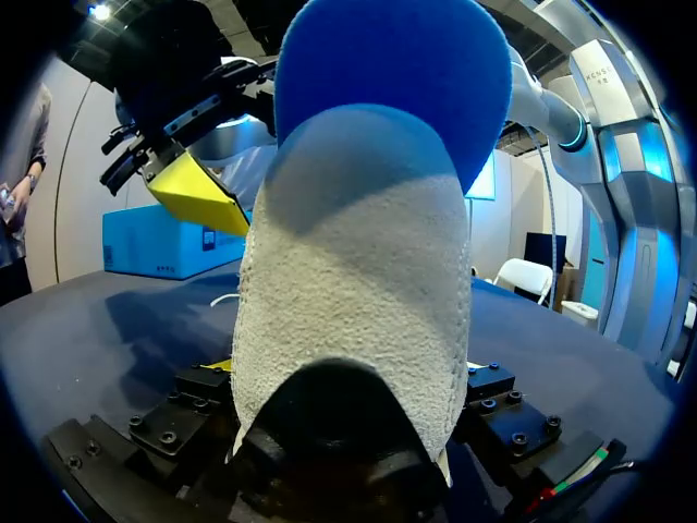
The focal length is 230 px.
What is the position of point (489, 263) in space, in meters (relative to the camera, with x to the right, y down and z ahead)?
(1.513, -0.039, 2.101)

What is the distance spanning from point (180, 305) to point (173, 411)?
0.808 ft

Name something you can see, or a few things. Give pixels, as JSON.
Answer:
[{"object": "insole", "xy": [392, 76]}]

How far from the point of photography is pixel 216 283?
34.6cm

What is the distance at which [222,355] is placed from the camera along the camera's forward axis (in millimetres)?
151

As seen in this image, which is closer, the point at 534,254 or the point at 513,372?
the point at 513,372

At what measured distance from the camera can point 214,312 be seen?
9.06 inches

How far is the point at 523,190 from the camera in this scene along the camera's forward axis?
1.951 metres

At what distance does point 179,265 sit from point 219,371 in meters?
0.369

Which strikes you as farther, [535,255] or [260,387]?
[535,255]

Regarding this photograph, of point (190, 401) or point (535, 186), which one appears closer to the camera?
point (190, 401)

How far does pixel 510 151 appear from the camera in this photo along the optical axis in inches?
144.31

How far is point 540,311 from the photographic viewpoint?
0.882ft

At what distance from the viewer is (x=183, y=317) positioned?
7.96 inches

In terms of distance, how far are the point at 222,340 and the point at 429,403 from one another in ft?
0.602

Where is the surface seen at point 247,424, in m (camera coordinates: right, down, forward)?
(-0.026, 0.042, 0.047)

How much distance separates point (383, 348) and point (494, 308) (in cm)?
32.5

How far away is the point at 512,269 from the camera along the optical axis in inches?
41.94
